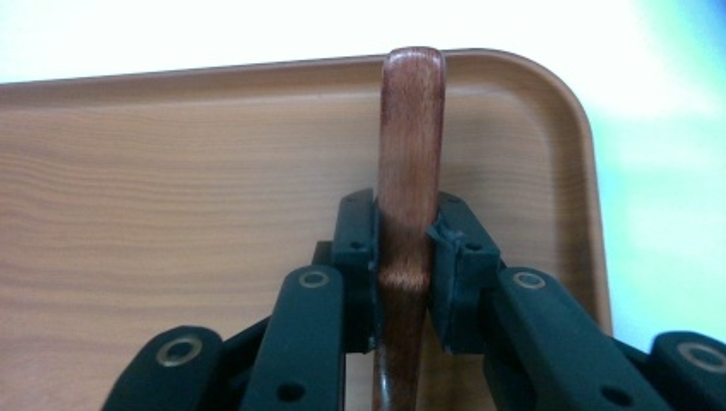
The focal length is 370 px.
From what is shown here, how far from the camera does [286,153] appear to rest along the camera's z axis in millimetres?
138

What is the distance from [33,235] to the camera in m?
0.153

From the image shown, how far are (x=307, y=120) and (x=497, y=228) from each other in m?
0.078

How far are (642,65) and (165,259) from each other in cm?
17.7

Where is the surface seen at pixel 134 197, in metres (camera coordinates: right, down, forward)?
(-0.091, -0.003, 0.148)

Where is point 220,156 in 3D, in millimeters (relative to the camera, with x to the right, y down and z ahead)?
(-56, -19, 145)

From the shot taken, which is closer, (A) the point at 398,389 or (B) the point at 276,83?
(A) the point at 398,389

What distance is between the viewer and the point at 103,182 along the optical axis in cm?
15.5

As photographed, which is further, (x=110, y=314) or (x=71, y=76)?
(x=71, y=76)

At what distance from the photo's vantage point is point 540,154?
4.56 inches

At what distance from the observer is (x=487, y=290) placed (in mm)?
72

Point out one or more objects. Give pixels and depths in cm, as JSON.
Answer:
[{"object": "wooden spoon", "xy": [410, 161], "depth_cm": 7.8}]

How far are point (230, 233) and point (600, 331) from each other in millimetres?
113

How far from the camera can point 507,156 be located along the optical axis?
118mm

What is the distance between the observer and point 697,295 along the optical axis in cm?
9.7

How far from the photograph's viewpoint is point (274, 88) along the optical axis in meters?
0.147

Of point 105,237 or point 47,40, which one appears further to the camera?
point 47,40

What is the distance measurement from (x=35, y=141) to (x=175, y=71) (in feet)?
0.267
